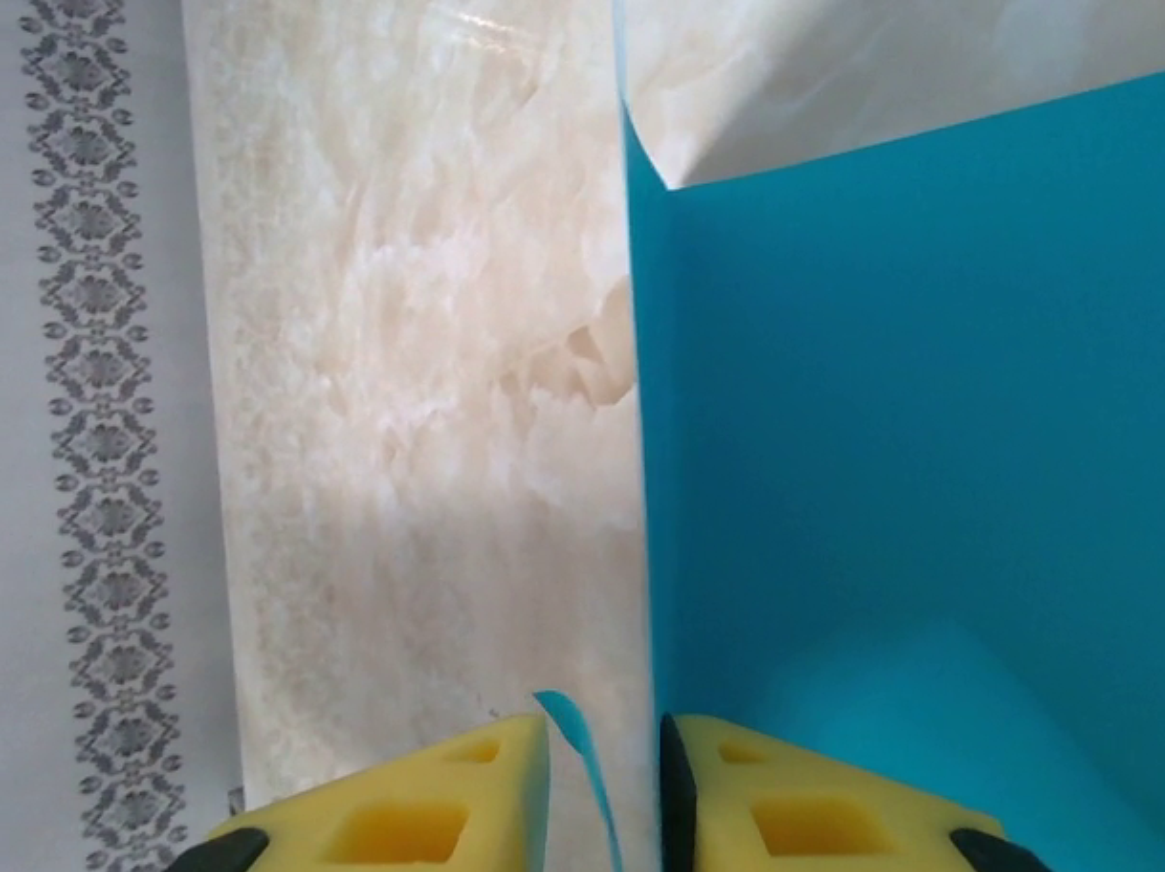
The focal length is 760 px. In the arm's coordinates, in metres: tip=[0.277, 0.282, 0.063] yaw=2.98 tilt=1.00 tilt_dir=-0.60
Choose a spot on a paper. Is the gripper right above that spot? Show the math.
Paper: at (913, 440)
Spot straight below the gripper: (868, 665)
Error right in the picture: about 0.007 m
Error up in the picture: about 0.038 m
Picture right, in the arm's axes = (cos(yaw), sin(yaw)) = (cos(2.98), sin(2.98)) = (-0.987, 0.161)
Picture up, in the arm's axes = (-sin(yaw), cos(yaw)) = (-0.161, -0.987)
Move = error right * picture right + error up * picture up = 0.007 * (-0.987, 0.161) + 0.038 * (-0.161, -0.987) = (-0.013, -0.036) m
Goal = tip + move = (0.277, 0.282) + (-0.013, -0.036) = (0.264, 0.246) m
Length of the move = sqrt((-0.013)^2 + (-0.036)^2) = 0.038 m
Lined up (within 0.02 m)? 0.038 >= 0.02, so no
